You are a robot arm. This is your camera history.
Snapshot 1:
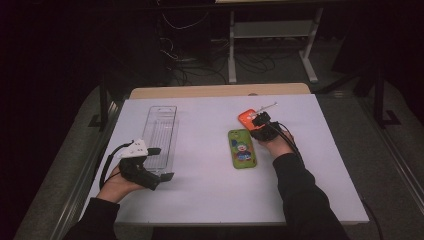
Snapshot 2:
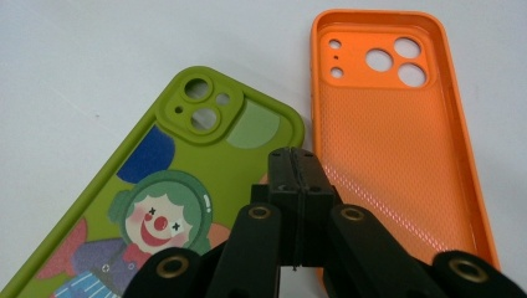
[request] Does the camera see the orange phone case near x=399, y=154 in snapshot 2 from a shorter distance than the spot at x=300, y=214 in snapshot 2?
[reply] No
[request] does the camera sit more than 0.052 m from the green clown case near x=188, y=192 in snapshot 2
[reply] Yes
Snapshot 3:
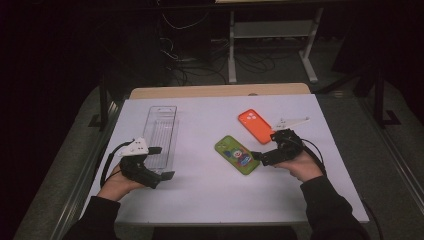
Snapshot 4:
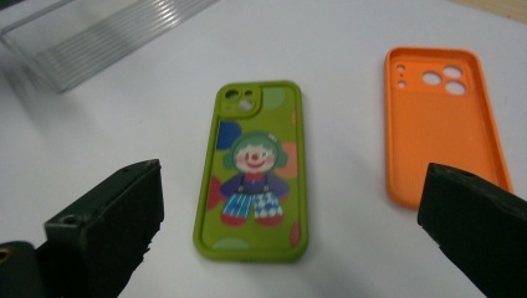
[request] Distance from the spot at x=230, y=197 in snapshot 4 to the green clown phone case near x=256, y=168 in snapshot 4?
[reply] That's roughly 0.029 m.
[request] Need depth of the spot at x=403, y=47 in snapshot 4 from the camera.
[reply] Its depth is about 0.245 m.
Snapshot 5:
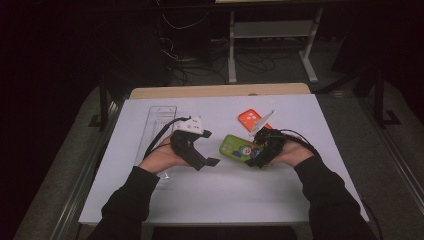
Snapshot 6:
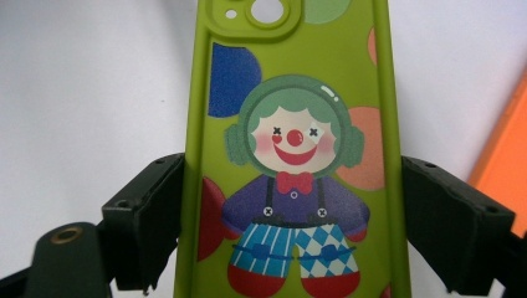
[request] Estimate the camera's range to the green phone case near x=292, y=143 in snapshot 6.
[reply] Its depth is about 0.084 m.
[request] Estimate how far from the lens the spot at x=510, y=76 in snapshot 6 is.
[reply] That's 0.173 m.
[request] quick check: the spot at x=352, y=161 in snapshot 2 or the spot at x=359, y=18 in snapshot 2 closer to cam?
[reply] I'd say the spot at x=352, y=161 in snapshot 2.
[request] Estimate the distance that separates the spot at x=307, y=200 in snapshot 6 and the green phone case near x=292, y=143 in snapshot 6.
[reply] Estimated: 0.018 m.
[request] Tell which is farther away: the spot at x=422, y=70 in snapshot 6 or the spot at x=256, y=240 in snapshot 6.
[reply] My answer is the spot at x=422, y=70 in snapshot 6.
